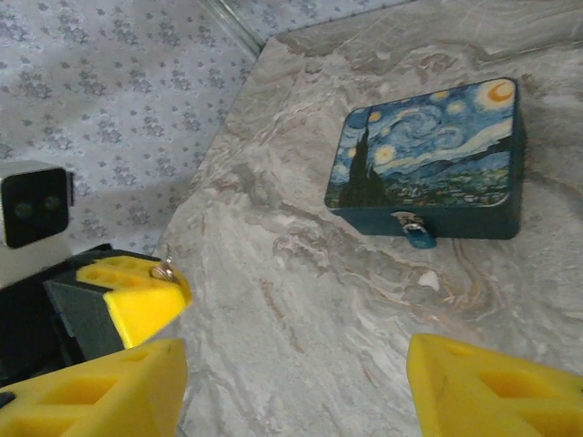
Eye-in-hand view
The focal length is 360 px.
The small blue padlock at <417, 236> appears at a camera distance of 0.36 m.
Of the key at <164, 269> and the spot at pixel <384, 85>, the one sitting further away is the spot at pixel <384, 85>.
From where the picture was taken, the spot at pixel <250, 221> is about 0.56 m away.
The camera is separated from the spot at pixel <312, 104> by 0.59 m.
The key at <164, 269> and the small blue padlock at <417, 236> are 0.26 m apart.
